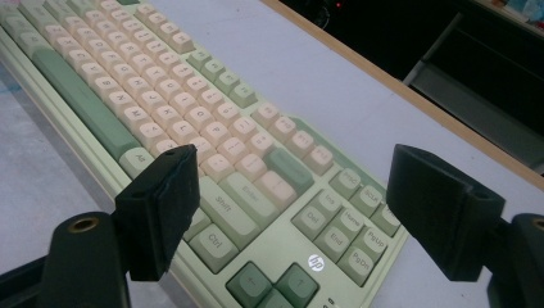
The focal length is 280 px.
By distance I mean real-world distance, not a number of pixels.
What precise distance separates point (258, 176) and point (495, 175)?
32.7cm

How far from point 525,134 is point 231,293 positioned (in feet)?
5.54

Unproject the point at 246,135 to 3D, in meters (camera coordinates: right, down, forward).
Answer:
(-0.018, -0.015, 0.208)

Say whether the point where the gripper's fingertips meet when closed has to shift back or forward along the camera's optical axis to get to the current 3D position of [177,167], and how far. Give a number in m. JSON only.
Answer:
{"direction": "back", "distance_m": 0.028}

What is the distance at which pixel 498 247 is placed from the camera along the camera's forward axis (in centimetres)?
6.7

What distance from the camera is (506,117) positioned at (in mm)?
1322

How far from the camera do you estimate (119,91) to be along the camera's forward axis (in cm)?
20.3

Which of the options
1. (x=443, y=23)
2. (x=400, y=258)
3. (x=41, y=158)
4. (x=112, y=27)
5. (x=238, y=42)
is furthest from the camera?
(x=443, y=23)

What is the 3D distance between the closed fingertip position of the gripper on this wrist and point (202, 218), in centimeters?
7.2

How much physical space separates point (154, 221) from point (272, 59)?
32.7 cm

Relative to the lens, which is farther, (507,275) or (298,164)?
(298,164)

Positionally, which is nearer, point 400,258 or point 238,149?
point 238,149

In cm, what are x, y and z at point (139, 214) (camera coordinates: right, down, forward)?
(-3.2, 1.4, 6.7)

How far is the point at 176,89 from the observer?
0.721 feet

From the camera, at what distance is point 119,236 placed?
2.58 inches

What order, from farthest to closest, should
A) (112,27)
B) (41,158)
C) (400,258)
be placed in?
1. (112,27)
2. (400,258)
3. (41,158)

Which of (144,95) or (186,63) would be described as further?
(186,63)

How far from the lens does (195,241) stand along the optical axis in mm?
152

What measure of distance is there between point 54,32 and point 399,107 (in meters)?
0.39

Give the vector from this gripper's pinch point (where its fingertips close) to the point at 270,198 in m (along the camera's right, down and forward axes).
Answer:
(-0.009, 0.020, 0.072)

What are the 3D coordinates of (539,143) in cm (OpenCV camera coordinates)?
(124.3, -5.5, 128.0)

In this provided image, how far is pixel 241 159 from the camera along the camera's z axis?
0.640ft

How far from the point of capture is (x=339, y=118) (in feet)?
1.05

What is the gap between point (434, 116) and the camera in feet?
1.41

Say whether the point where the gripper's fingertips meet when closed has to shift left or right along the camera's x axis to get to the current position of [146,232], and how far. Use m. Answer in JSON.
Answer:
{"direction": "left", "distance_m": 0.039}

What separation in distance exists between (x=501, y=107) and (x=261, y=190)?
160.7 cm
